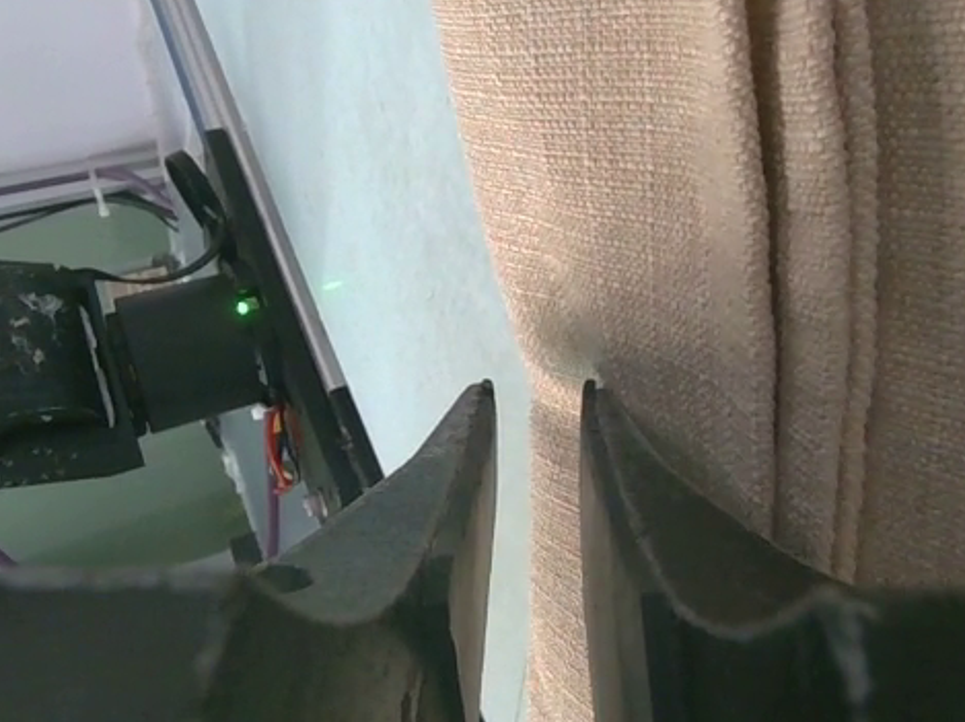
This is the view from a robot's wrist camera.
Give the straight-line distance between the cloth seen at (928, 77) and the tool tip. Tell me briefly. 8.7 cm in a straight line.
